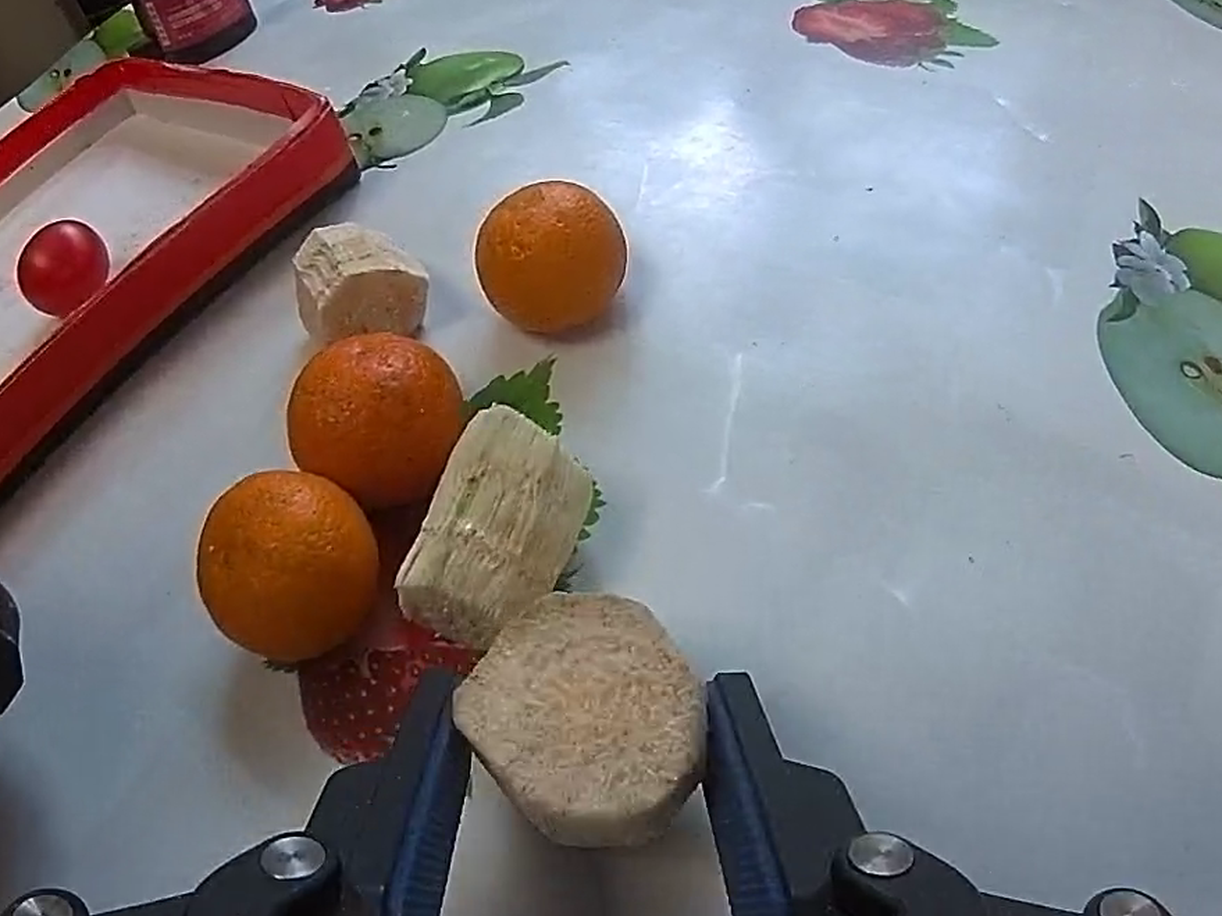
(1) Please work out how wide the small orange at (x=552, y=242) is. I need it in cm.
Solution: 3.3
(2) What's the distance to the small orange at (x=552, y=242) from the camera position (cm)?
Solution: 17.8
